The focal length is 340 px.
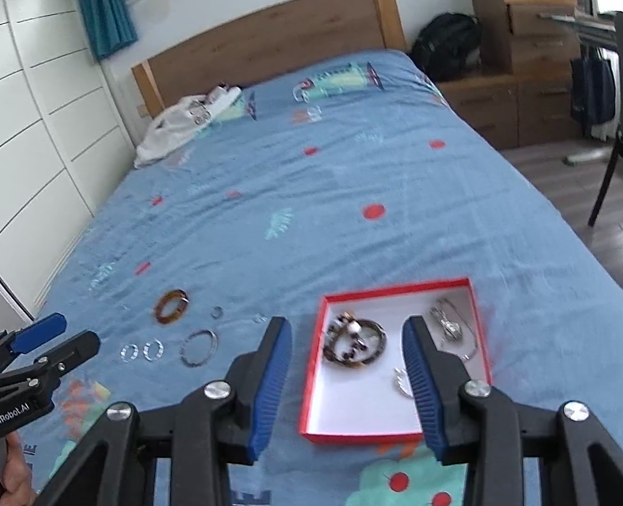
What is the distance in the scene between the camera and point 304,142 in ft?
3.361

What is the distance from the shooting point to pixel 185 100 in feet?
5.308

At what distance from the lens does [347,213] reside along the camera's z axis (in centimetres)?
67.3

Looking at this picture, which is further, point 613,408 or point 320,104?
point 320,104

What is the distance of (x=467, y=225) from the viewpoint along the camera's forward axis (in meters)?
0.530

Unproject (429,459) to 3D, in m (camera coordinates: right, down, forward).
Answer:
(0.118, 0.221, 0.296)

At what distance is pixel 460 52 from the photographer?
1327mm

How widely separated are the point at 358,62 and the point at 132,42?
141.1cm

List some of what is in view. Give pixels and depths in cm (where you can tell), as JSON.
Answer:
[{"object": "whole bed", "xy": [329, 218], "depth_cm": 67.6}, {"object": "amber ring-shaped bangle", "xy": [171, 305]}, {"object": "dark brown bangle", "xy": [371, 351]}, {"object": "silver chain necklace", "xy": [454, 334]}, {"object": "thin metal hoop", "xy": [199, 346]}, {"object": "beaded bracelet", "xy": [346, 334]}]

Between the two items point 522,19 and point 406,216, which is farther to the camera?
point 522,19

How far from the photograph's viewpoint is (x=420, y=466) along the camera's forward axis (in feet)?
0.965

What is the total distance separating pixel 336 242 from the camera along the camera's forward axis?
614mm

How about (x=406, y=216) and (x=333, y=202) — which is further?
(x=333, y=202)

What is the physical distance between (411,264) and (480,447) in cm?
46.7

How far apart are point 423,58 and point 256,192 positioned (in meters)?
1.203

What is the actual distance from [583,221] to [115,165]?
2.474 metres

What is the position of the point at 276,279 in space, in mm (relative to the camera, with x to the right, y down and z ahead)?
(-61, 46, 586)

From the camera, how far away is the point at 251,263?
641 mm
